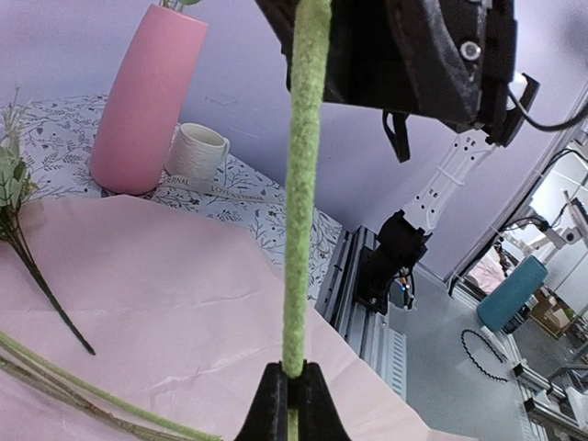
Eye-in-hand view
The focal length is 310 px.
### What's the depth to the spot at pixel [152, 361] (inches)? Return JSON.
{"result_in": 10.2}

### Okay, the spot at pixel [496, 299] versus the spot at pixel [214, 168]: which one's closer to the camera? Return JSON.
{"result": "spot at pixel [214, 168]"}

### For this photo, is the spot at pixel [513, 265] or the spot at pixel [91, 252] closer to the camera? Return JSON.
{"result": "spot at pixel [91, 252]"}

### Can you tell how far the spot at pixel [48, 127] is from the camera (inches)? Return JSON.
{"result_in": 17.8}

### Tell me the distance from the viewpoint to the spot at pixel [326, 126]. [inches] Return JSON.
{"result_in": 28.9}

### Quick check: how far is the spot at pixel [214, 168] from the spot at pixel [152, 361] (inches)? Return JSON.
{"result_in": 14.8}

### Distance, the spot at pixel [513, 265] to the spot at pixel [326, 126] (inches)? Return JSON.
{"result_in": 36.5}

